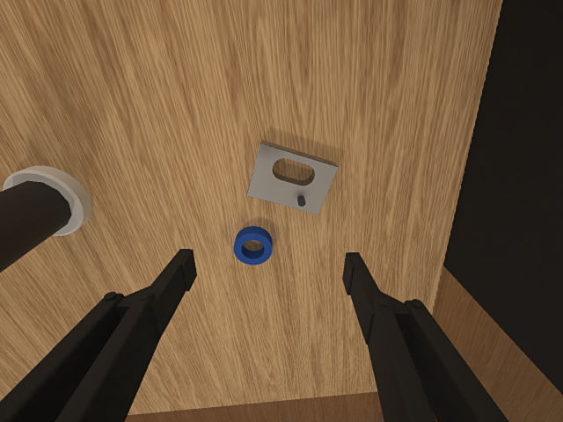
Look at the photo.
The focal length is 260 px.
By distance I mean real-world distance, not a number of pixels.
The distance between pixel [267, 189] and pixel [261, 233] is 67 mm.
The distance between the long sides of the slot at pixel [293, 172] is 27 mm.
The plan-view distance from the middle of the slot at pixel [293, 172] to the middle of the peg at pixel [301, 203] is 36 mm.
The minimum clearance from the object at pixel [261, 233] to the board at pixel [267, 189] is 50 mm.
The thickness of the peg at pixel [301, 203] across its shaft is 10 mm.
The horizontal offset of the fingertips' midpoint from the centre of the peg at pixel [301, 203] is 49 mm.
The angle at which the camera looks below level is 63°.
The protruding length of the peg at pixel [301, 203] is 12 mm.
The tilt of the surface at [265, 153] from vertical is 90°.
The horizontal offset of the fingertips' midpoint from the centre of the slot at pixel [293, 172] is 27 mm.
